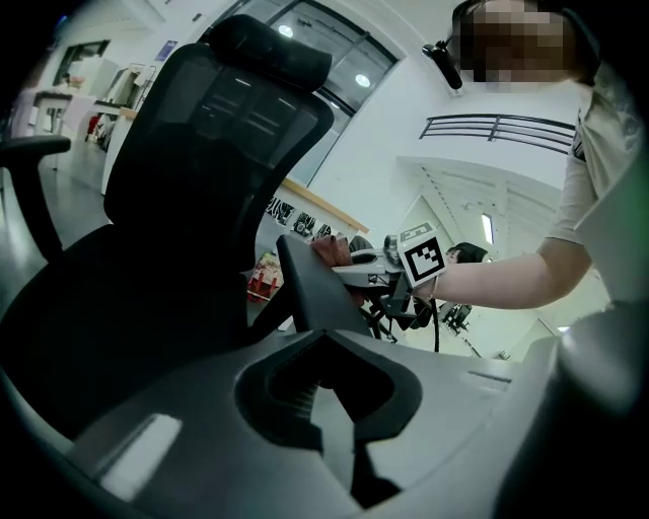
Question: Is it the case that the surface at (408,188) lies farther from the camera than the surface at (264,305)?
A. Yes B. No
Answer: A. Yes

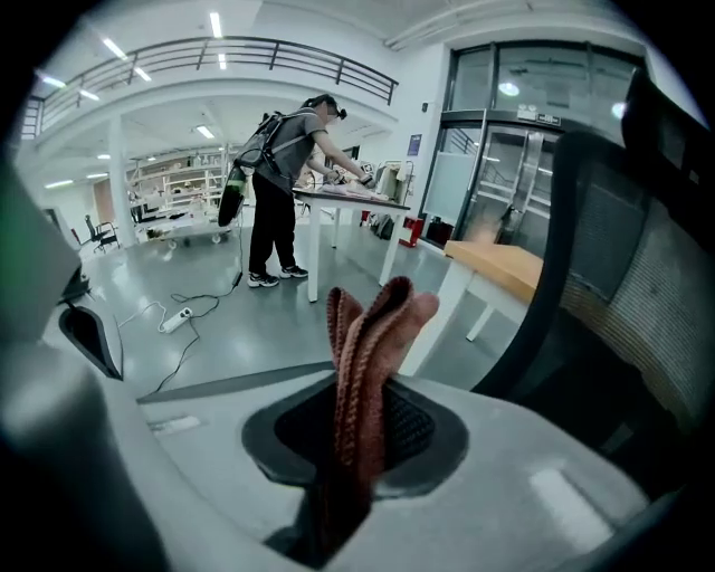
Question: Is it the case that the surface at (464,175) lies farther from the camera than the surface at (464,318)?
A. Yes B. No
Answer: A. Yes

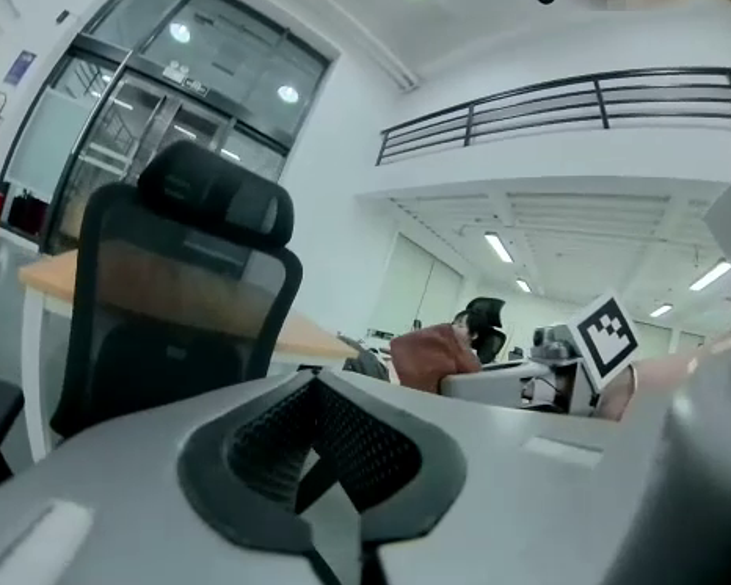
Question: Is it the case that the surface at (225,377) lies farther from the camera than the surface at (123,206)?
A. No B. Yes
Answer: B. Yes

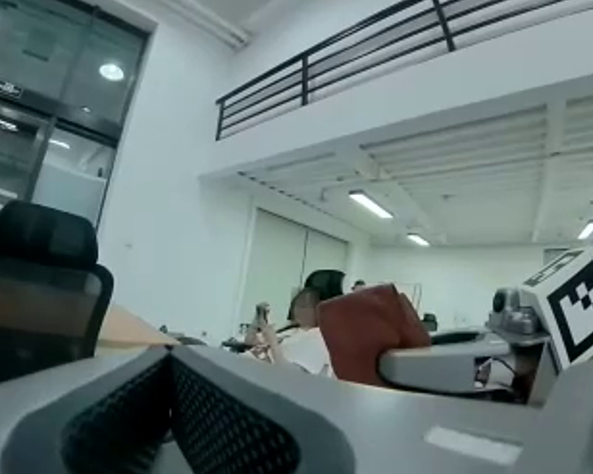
Question: Is it the case that the surface at (24,56) lies farther from the camera than the surface at (326,226)?
A. No B. Yes
Answer: A. No

